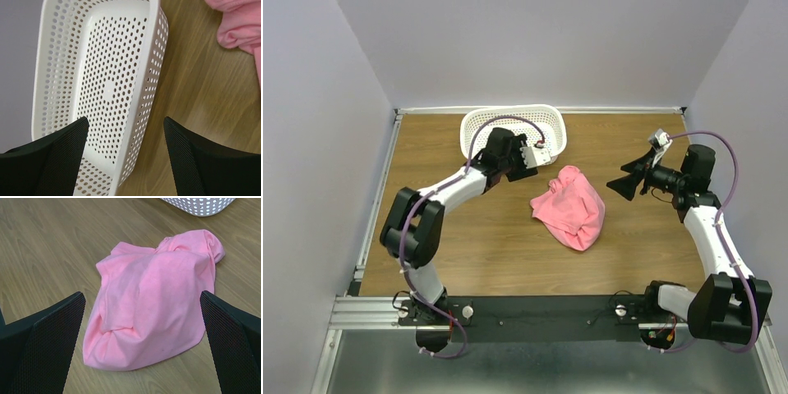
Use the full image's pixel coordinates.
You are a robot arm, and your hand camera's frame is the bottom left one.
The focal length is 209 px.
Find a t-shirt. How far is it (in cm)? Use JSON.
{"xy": [152, 299], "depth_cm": 28.6}
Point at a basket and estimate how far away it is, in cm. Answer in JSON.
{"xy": [200, 202], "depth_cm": 36.1}
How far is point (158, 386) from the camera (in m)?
0.311
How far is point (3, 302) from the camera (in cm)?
47.0
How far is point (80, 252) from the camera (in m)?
0.474
